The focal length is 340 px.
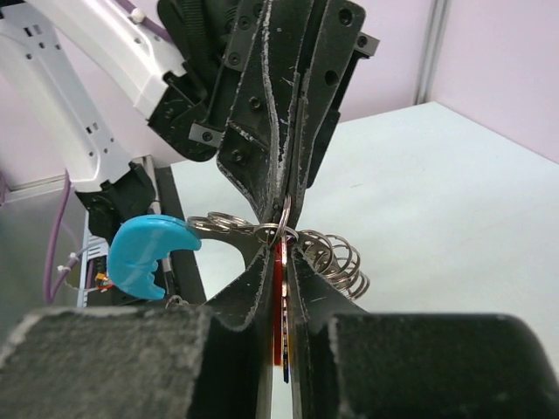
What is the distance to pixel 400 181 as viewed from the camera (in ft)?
2.083

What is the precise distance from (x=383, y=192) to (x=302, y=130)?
494mm

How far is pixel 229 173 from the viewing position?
17.7 centimetres

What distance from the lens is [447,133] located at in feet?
2.514

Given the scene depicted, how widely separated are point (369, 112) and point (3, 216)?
837mm

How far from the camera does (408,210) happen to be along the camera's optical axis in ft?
1.867

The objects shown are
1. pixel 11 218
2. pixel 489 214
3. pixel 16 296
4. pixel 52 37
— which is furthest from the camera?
pixel 11 218

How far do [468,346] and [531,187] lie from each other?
71.3 cm

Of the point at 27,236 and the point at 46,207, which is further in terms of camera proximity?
the point at 46,207

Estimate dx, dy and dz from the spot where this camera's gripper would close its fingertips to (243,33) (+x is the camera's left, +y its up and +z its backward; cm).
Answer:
(1.9, 10.9, -2.5)

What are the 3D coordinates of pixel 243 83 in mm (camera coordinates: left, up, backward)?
(20, 65, -173)

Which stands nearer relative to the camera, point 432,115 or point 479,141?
point 479,141

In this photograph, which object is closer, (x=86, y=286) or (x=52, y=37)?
(x=52, y=37)

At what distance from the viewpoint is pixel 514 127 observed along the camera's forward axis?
28.52 inches

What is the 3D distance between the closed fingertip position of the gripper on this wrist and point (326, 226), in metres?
0.407

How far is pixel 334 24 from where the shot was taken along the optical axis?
16.6 cm

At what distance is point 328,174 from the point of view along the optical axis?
26.19 inches

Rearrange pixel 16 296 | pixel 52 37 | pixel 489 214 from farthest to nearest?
1. pixel 489 214
2. pixel 16 296
3. pixel 52 37

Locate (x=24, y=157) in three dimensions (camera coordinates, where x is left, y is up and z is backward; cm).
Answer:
(50.6, 10.6, -66.1)

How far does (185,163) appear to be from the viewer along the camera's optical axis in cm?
73.0

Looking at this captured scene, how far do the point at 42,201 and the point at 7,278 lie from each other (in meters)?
0.199

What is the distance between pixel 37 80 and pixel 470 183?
25.88 inches

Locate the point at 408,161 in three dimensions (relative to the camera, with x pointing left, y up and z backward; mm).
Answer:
(-251, 100, -685)

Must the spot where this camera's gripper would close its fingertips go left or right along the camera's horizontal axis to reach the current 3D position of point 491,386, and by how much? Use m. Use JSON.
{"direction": "right", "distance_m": 0.020}

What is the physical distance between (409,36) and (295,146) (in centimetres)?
83.5

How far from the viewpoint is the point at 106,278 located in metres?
0.483

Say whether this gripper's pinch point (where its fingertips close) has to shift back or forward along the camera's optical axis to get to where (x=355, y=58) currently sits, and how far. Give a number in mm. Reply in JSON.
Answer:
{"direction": "forward", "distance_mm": 46}
